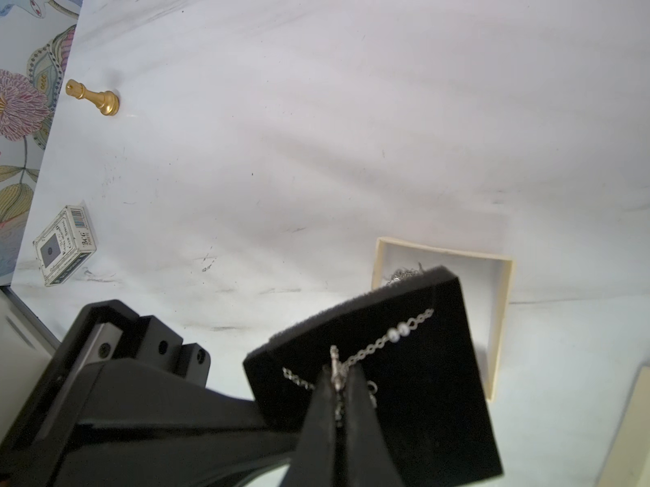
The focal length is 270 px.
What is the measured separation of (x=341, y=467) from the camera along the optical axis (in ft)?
0.23

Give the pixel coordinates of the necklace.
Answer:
(391, 337)

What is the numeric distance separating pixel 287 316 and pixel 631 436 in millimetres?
246

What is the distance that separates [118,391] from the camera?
3.70 inches

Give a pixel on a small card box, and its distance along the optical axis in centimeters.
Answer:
(63,244), 36.6 centimeters

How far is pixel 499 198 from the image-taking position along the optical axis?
7.63 inches

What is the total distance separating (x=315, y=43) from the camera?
25.3 cm

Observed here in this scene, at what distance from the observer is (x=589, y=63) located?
0.17 metres

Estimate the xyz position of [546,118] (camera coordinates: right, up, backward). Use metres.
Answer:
(0.156, 0.082, -0.184)

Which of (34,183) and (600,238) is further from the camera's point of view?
(34,183)

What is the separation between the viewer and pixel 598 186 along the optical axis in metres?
0.17

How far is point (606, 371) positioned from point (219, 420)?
0.749 ft

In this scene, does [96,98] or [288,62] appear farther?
[96,98]

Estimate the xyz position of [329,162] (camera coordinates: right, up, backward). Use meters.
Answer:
(0.004, 0.069, -0.245)

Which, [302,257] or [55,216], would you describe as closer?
[302,257]

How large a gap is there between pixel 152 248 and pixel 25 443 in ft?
0.87

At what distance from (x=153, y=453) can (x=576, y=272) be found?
240 mm

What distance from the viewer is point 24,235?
439mm

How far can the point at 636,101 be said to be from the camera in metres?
0.17
